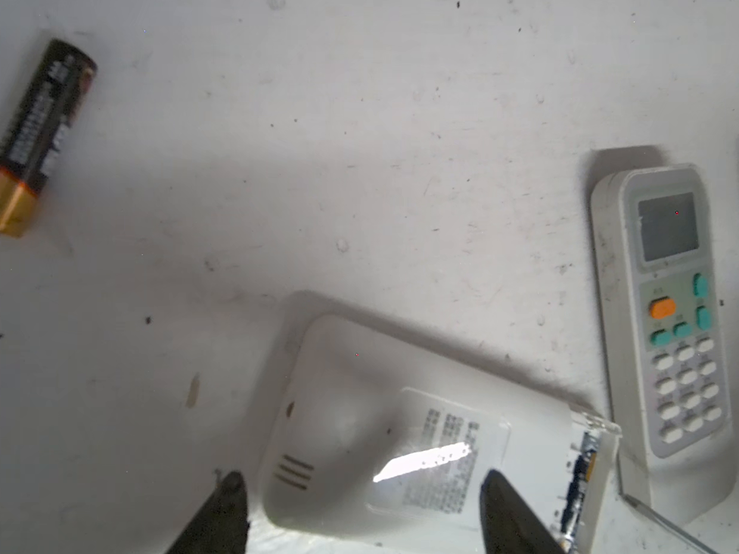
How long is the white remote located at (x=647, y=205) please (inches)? Roughly 5.3 inches at its longest.
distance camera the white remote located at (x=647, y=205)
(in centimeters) It's about 15.6 centimeters away.
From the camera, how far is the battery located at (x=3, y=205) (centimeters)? Around 8.9 centimeters.
